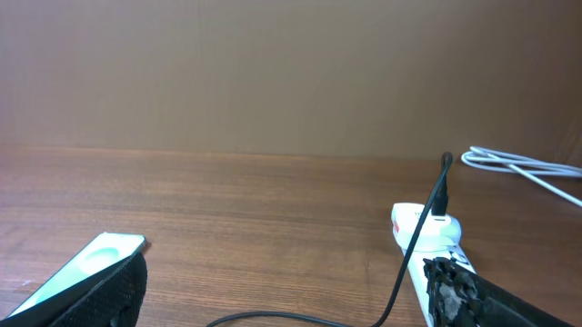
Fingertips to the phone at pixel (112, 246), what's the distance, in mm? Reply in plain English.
The phone at pixel (112, 246) is located 358 millimetres from the end effector's fingertips.

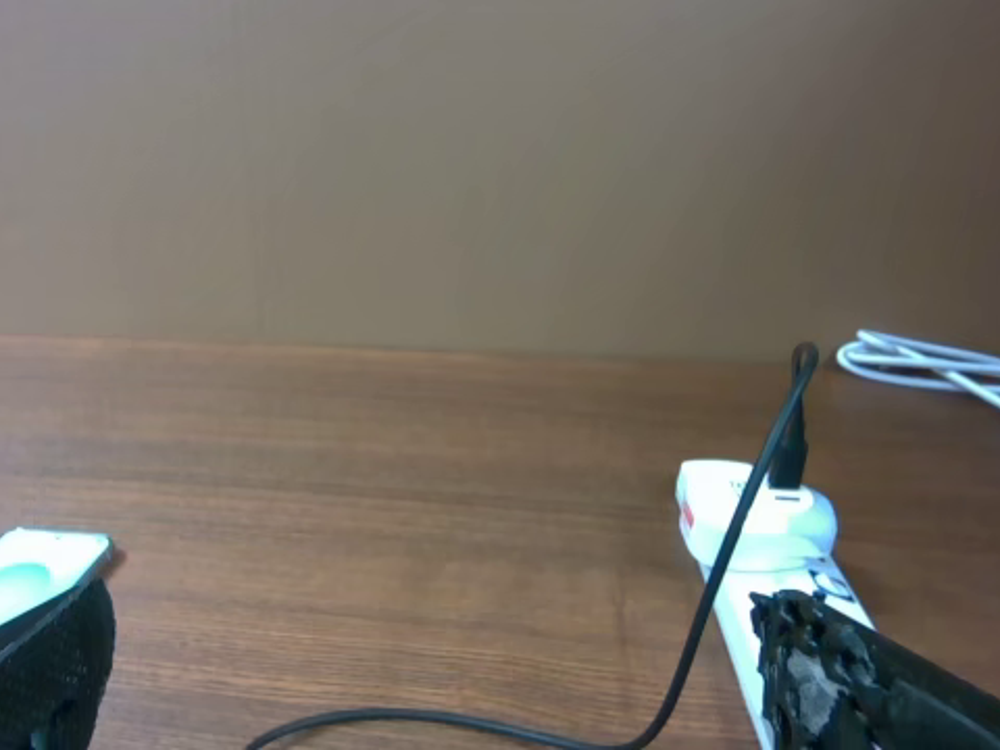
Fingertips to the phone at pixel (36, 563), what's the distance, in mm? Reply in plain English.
The phone at pixel (36, 563) is located 355 millimetres from the end effector's fingertips.

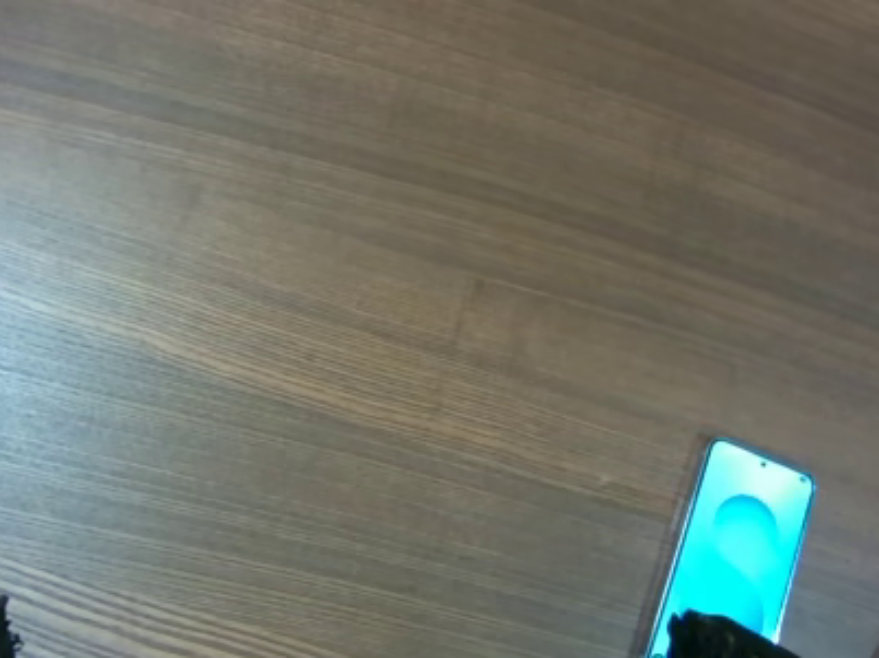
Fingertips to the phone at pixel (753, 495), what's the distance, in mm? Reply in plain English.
The phone at pixel (753, 495) is located 393 millimetres from the end effector's fingertips.

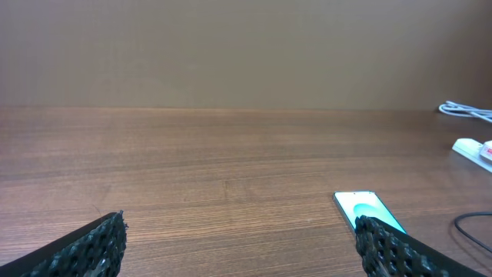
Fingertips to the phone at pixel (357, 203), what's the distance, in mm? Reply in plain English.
The phone at pixel (357, 203) is located 321 millimetres from the end effector's fingertips.

